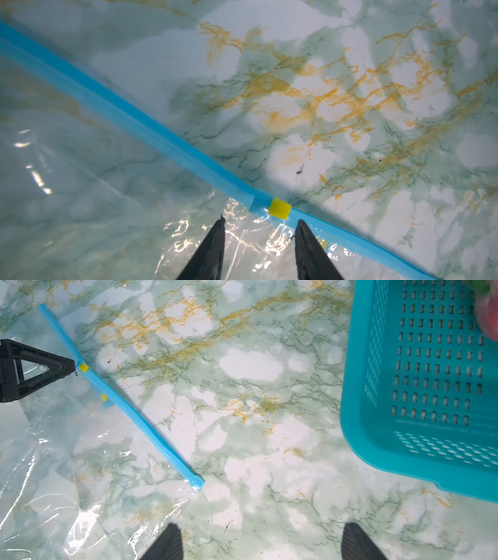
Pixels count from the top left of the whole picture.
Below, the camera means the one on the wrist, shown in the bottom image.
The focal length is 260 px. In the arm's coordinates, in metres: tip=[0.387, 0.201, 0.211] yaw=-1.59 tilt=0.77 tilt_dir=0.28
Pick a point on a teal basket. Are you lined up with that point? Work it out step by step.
Teal basket: pixel (432, 403)
Going straight down, the gripper lands at: (305, 491)
Offset right in the picture ≈ 0.130 m
Offset up in the picture ≈ 0.083 m
Picture right, in the arm's axes = (cos(yaw), sin(yaw)) = (cos(-1.59), sin(-1.59)) = (-0.019, -1.000)
Picture up, in the arm's axes = (-sin(yaw), cos(yaw)) = (1.000, -0.019)
Move = offset right · picture right + offset up · picture up = 0.130 · (-0.019, -1.000) + 0.083 · (1.000, -0.019) = (0.081, -0.132) m
New position = tip + move = (0.387, 0.201) + (0.081, -0.132) = (0.468, 0.069) m
Length of the move = √(0.081² + (-0.132)²) = 0.155 m
Lined up (within 0.02 m)? 0.155 ≥ 0.02, so no
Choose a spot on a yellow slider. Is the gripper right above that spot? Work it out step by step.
Yellow slider: pixel (83, 367)
Going straight down, the gripper lands at: (305, 491)
Offset right in the picture ≈ -0.323 m
Offset up in the picture ≈ 0.155 m
Picture right, in the arm's axes = (cos(yaw), sin(yaw)) = (cos(-1.59), sin(-1.59)) = (-0.019, -1.000)
Picture up, in the arm's axes = (-sin(yaw), cos(yaw)) = (1.000, -0.019)
Move = offset right · picture right + offset up · picture up = -0.323 · (-0.019, -1.000) + 0.155 · (1.000, -0.019) = (0.161, 0.320) m
New position = tip + move = (0.387, 0.201) + (0.161, 0.320) = (0.548, 0.521) m
Length of the move = √(0.161² + 0.320²) = 0.358 m
Lined up (within 0.02 m)? 0.358 ≥ 0.02, so no
